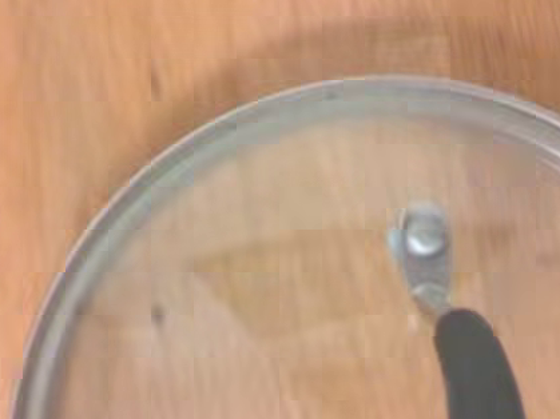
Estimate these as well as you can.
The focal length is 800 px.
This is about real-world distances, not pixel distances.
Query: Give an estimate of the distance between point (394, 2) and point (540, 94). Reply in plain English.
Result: About 4.9 cm.
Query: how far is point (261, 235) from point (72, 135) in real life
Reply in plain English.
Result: It's about 6.2 cm.
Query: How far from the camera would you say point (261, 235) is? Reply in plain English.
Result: 22.9 cm or so.
